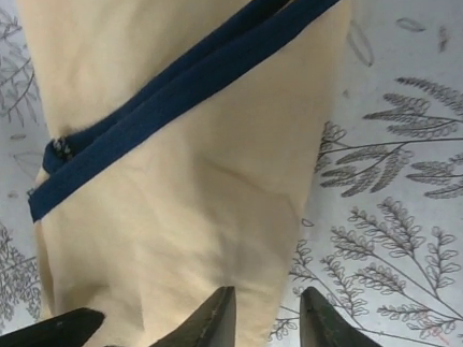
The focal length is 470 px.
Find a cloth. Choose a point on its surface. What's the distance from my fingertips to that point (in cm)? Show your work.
Where the fingertips would meet: at (266, 298), depth ≈ 14.9 cm
Cloth: at (168, 207), depth ≈ 14.7 cm
Ahead = object depth - fingertip depth = 14.7 - 14.9 = -0.2 cm
Right of the fingertips ≈ -3.1 cm
Down from the fingertips ≈ -2.9 cm
Distance = √(ahead² + right² + down²) = √((-0.2)² + (-3.1)² + (-2.9)²) = 4.2 cm
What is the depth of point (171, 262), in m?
0.16
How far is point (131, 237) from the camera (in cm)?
15.6
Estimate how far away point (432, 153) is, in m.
0.14
